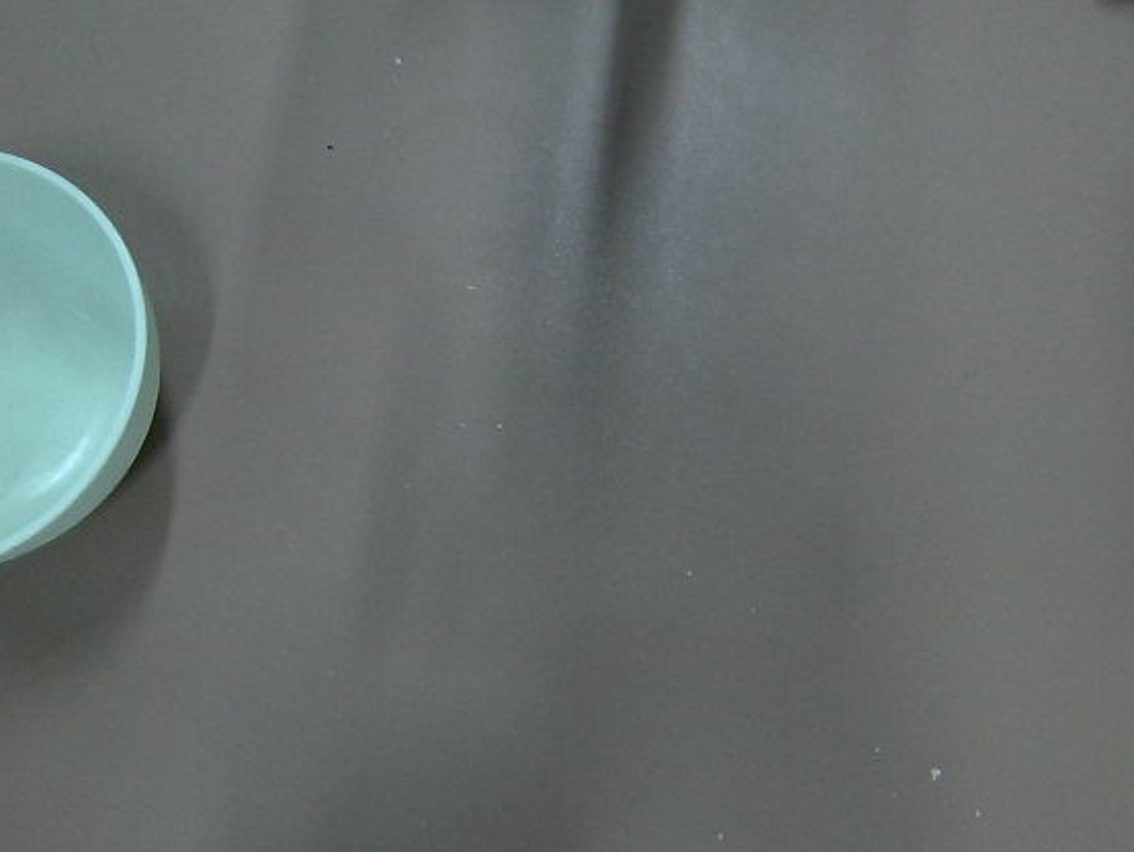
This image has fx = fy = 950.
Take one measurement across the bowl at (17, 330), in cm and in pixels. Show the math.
Actual size ≈ 12.3 cm
Edge pixels: (19, 158), (19, 554)
Size in the image = 554 - 158 = 396 px
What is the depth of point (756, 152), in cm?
35.1
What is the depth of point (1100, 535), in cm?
32.0
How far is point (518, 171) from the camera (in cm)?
35.1
